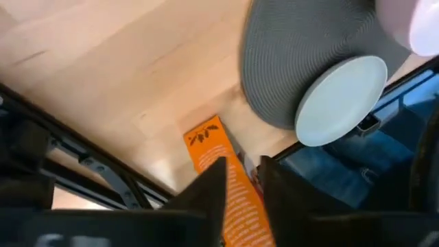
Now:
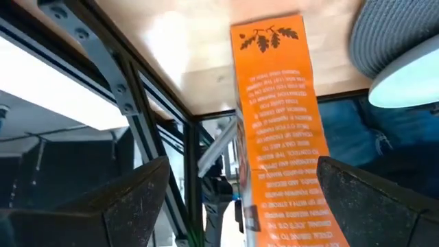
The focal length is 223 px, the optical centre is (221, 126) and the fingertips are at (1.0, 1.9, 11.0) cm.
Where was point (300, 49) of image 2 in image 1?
[220, 132]
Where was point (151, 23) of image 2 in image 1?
[139, 150]
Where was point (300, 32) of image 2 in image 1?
[219, 124]
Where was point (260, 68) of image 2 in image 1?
[202, 151]
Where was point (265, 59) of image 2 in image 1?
[203, 145]
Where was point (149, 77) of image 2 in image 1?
[144, 183]
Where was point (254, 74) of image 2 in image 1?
[200, 155]
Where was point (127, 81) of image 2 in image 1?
[131, 189]
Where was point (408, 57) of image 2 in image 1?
[298, 111]
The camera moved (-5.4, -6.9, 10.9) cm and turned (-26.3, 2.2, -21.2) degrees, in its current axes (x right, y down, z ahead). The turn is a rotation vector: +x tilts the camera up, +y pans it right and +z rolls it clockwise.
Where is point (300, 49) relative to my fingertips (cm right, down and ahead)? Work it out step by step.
Match in image 1: (220, 132)
Lens distortion: small
Without the rotation = (220, 132) rotated by (26.3, -2.2, 21.2) degrees = (229, 23)
Disparity in x = 229 - 300 = -71 px
Pixels from centre = 229 - 221 = 8 px
Depth = (focal length * move right - pixels from centre * move ahead) / disparity = (223 * (-5.4) - 8 * 10.9) / (-71) = (-1204.2 - 87.2) / (-71) = -1291.4 / (-71) = 18.2 cm
Right of the camera = (x - centre x) * depth / focal length = (300 - 221) * 18.2 / 223 = 6.4 cm
Down from the camera = (y - centre y) * depth / focal length = (49 - 126) * 18.2 / 223 = -6.3 cm
Offset = (right, down, depth) - fingertips = (6.4, -6.3, 18.2) - (1.0, 1.9, 11.0) = (5.4, -8.2, 7.2) cm
Between the fingers? no
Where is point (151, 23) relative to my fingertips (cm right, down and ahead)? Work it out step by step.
Match in image 1: (139, 150)
Lens distortion: small, but there's too little parallax to triangulate reliably
Depth by eye ≈ 20.0 cm
Right of the camera = (x - centre x) * depth / focal length = (151 - 221) * 20.0 / 223 = -6.3 cm
Down from the camera = (y - centre y) * depth / focal length = (23 - 126) * 20.0 / 223 = -9.2 cm
Offset = (right, down, depth) - fingertips = (-6.3, -9.2, 20.0) - (1.0, 1.9, 11.0) = (-7.3, -11.1, 9.0) cm
Between the fingers? no
